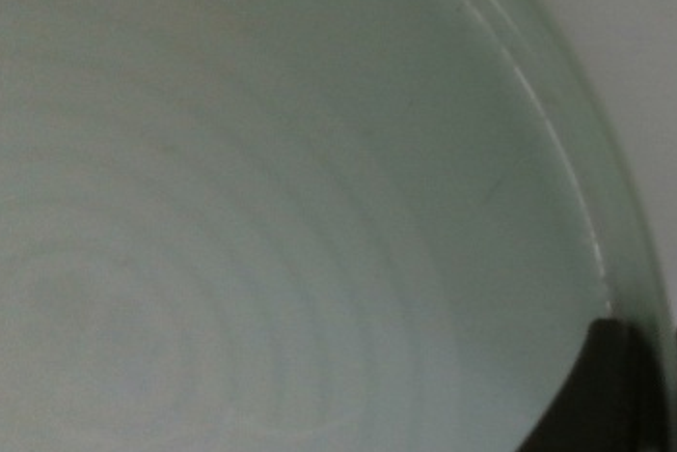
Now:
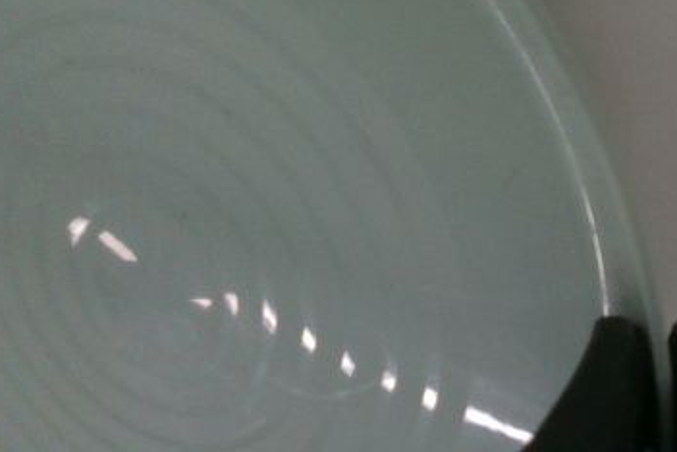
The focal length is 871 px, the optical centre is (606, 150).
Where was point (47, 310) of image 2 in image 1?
out of view
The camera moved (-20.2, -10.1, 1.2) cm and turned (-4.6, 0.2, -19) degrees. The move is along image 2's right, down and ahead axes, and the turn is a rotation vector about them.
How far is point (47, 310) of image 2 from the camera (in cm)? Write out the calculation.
Match in image 1: out of view, so can't triangulate
Estimated depth ≈ 15.3 cm
